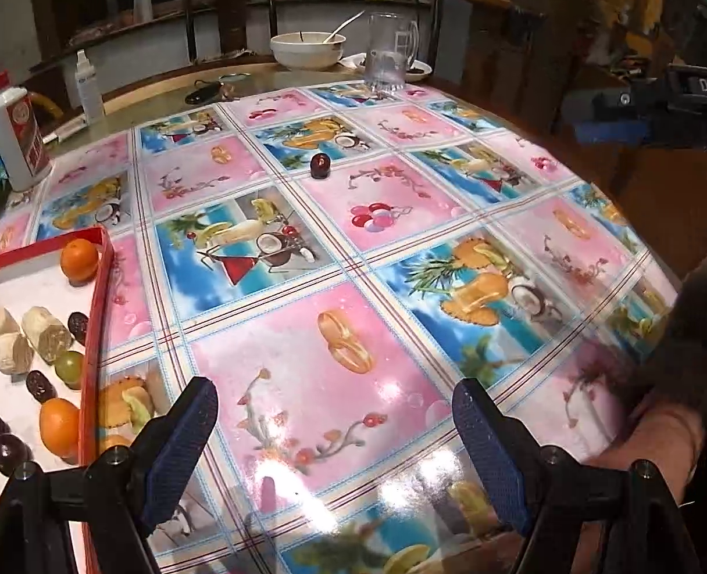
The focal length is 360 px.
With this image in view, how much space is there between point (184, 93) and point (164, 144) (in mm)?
257

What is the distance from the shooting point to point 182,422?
0.085 m

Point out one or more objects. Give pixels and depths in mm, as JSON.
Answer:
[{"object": "patterned tablecloth", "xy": [316, 322], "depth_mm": 242}, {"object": "green fruit", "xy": [68, 364], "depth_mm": 176}, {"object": "bigger orange", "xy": [59, 423], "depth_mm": 138}]

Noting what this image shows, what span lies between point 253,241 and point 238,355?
0.109 metres

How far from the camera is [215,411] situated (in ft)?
0.364

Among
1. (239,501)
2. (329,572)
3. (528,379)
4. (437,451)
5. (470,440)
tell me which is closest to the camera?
(470,440)

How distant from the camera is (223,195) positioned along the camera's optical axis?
1.093ft

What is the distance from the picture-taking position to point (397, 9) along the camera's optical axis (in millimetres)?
1414

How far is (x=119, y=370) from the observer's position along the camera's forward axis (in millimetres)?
200

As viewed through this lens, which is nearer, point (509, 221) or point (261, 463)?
point (261, 463)

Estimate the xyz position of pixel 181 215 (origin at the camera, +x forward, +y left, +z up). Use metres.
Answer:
(0.309, 0.163, 0.068)

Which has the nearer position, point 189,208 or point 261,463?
point 261,463

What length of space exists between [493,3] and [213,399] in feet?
4.553

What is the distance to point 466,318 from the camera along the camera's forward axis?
0.254 metres

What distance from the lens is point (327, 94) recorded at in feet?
1.814

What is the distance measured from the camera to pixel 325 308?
251 millimetres

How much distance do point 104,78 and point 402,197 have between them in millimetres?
1531

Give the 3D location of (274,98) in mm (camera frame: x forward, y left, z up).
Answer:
(531, 129, 316)
